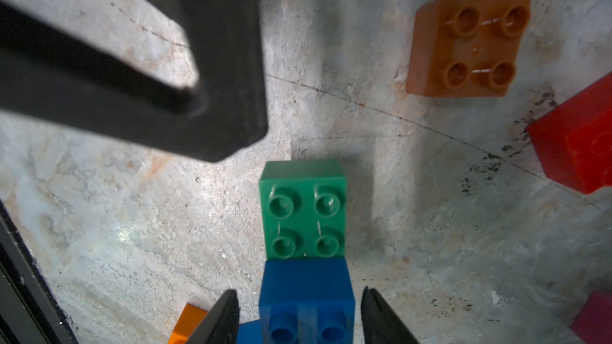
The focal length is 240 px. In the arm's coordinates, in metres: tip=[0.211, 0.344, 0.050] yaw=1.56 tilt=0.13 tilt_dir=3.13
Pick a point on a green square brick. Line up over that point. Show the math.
Green square brick: pixel (302, 211)
Going straight down, the gripper lands at: (294, 303)
Gap right in the image ≈ 0.003 m
Gap up in the image ≈ 0.037 m
Image right, in the arm's axes = (cos(yaw), sin(yaw)) = (cos(1.56), sin(1.56)) = (0.011, 1.000)
Image up, in the arm's axes = (-sin(yaw), cos(yaw)) = (-1.000, 0.011)
Move = gap right · image right + gap up · image up = 0.003 · (0.011, 1.000) + 0.037 · (-1.000, 0.011) = (-0.037, 0.003) m
Goal = tip + move = (0.211, 0.344) + (-0.037, 0.003) = (0.174, 0.347) m
Distance to move = √((-0.037)² + 0.003²) = 0.037 m
Lined up to begin with (within 0.02 m)? 0.037 ≥ 0.02, so no
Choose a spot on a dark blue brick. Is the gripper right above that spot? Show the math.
Dark blue brick: pixel (308, 310)
Going straight down, the gripper lands at: (294, 303)
Gap right in the image ≈ 0.004 m
Gap up in the image ≈ 0.014 m (measured parallel to the ground, though from here the point appears below the landing spot)
Image right, in the arm's axes = (cos(yaw), sin(yaw)) = (cos(1.56), sin(1.56)) = (0.011, 1.000)
Image up, in the arm's axes = (-sin(yaw), cos(yaw)) = (-1.000, 0.011)
Move = gap right · image right + gap up · image up = 0.004 · (0.011, 1.000) + 0.014 · (-1.000, 0.011) = (-0.014, 0.004) m
Goal = tip + move = (0.211, 0.344) + (-0.014, 0.004) = (0.197, 0.348) m
Distance to move = √((-0.014)² + 0.004²) = 0.015 m
Lined up (within 0.02 m)? 0.015 < 0.02, so yes
